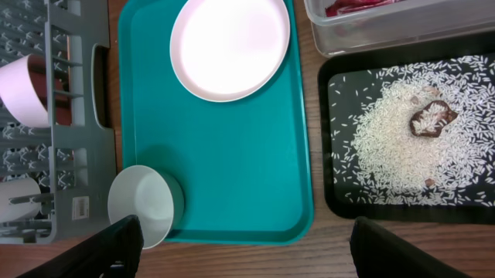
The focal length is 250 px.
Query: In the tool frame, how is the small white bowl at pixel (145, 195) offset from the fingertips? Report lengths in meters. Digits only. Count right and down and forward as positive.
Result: (-0.166, 0.186, 0.261)
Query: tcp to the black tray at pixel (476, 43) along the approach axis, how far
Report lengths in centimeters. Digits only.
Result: 21.9
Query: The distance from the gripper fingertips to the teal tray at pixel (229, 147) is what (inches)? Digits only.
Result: 10.9
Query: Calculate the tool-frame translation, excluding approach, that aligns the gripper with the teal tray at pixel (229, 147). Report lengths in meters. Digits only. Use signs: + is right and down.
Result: (-0.025, 0.095)
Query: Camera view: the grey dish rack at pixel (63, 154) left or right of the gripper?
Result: left
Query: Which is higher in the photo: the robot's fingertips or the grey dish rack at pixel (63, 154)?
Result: The grey dish rack at pixel (63, 154)
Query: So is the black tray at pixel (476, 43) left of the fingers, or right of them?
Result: right
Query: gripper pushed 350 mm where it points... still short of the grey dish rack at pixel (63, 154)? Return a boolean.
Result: False
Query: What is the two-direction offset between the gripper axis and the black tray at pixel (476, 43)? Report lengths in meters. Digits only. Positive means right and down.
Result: (0.250, -0.052)
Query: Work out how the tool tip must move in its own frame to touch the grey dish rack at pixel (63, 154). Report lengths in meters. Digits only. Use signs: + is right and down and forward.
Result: (-0.268, 0.102, 0.246)
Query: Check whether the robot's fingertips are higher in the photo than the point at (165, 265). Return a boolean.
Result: True
